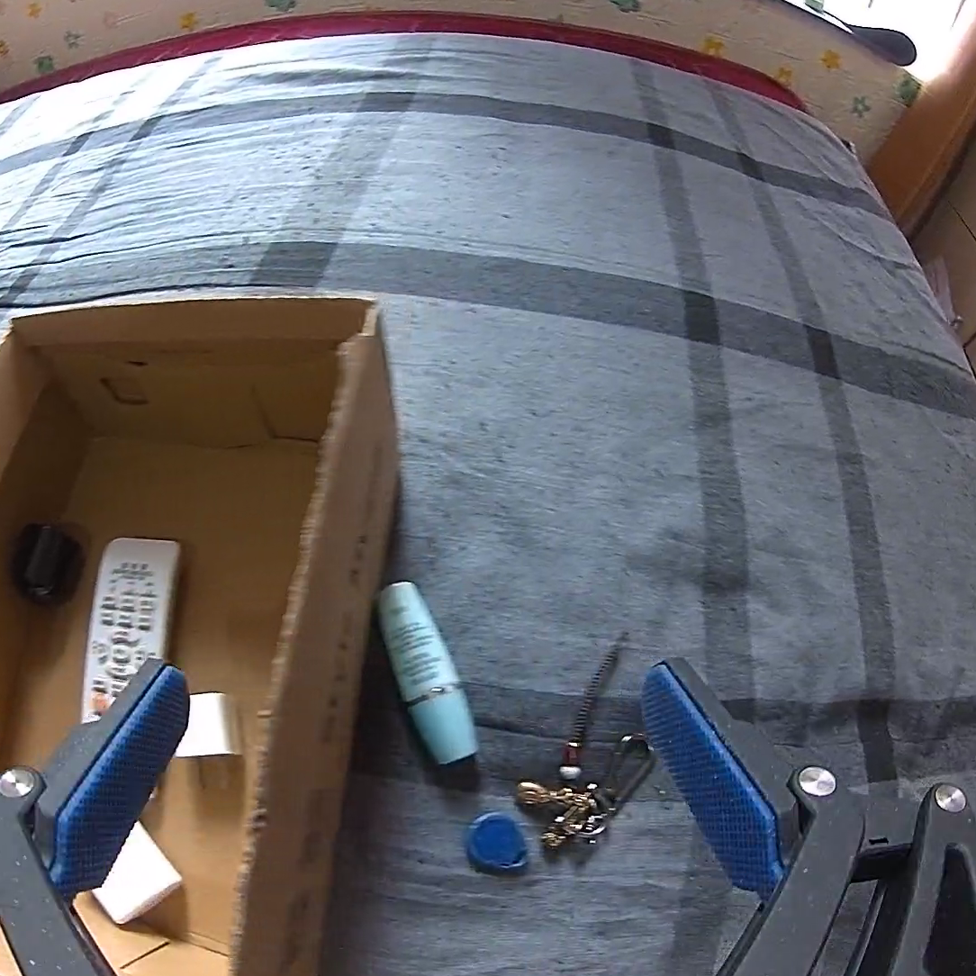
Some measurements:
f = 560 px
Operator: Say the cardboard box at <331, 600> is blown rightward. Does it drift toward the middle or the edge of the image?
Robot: the middle
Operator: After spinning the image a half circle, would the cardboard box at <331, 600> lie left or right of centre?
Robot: right
